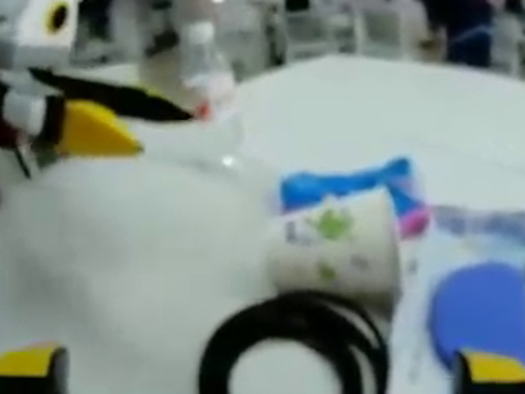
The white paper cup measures 0.079 m across.
